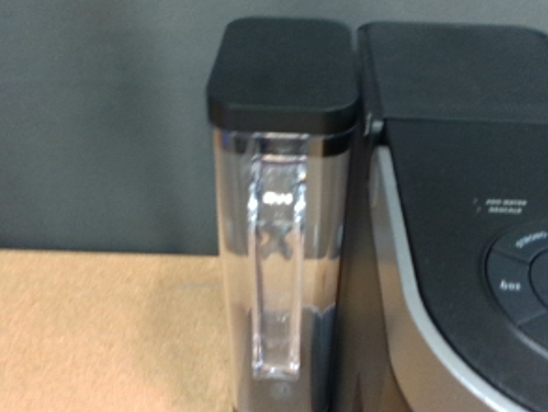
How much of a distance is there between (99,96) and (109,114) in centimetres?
2.0

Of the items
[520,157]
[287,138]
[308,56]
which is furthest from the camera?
[308,56]

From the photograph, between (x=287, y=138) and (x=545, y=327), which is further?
(x=287, y=138)

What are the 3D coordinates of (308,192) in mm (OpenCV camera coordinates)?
(18, -7, 301)

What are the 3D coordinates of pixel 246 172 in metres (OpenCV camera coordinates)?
(-0.014, -0.017, 0.293)

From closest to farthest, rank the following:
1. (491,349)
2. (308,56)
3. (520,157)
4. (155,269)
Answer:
(491,349) → (520,157) → (308,56) → (155,269)

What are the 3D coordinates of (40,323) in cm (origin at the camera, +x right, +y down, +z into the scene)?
(-22.1, 11.1, 55.3)

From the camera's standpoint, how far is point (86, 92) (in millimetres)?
543

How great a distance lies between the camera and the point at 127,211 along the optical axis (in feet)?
2.036

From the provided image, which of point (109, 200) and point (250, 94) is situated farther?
point (109, 200)

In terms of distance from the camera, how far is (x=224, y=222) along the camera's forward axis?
1.077 feet

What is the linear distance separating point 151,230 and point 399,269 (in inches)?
18.94

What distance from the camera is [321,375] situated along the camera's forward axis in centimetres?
41.6

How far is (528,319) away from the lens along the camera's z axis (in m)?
0.169

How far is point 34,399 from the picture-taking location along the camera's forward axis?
0.490 m

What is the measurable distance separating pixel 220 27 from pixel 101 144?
0.173 metres

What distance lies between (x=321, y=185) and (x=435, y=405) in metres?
0.152

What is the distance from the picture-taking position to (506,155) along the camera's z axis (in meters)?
0.239

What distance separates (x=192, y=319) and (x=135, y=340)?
5.6 centimetres

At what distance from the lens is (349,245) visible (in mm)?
325

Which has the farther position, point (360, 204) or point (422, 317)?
point (360, 204)

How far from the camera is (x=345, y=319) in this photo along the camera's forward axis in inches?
13.39

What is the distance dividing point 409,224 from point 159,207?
447 millimetres
